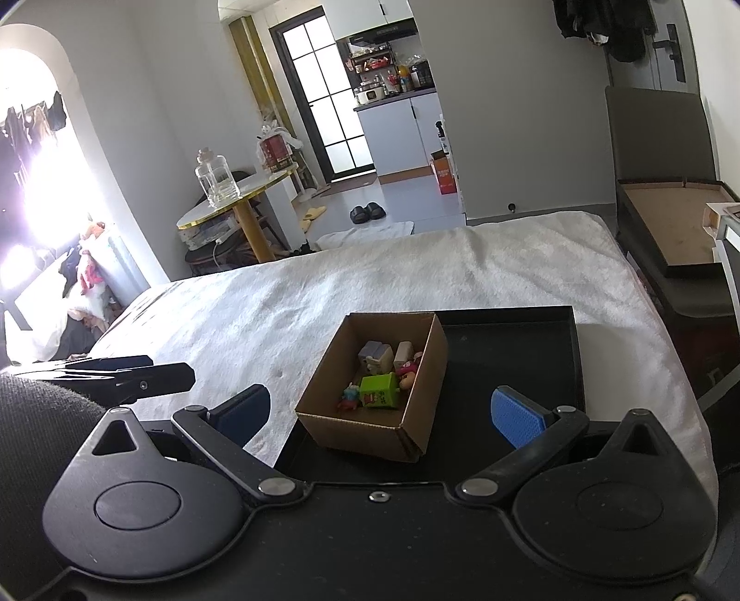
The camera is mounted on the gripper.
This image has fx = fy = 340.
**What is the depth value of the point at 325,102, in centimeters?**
Looking through the camera, the point at 325,102 is about 297.8 centimeters away.

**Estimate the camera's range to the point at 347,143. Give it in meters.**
The depth of the point at 347,143 is 3.229 meters.

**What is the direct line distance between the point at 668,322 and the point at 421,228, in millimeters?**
Taking depth into account, the point at 668,322 and the point at 421,228 are 1653 millimeters apart.

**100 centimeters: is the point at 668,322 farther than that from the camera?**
Nope

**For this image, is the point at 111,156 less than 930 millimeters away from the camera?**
Nope

